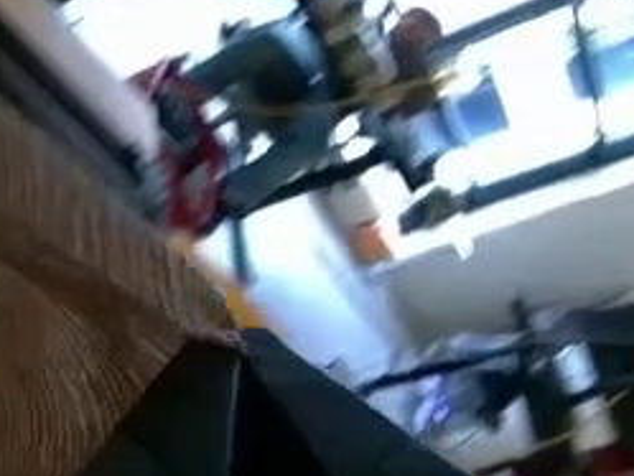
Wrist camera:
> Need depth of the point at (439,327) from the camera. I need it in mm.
5112 millimetres or so.
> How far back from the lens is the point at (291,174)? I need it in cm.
The depth is 334.6 centimetres.
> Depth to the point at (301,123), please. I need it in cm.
Depth: 324.8 centimetres.
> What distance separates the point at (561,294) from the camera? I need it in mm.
Roughly 4990 millimetres.
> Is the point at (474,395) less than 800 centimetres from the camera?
yep
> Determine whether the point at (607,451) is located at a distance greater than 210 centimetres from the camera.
yep
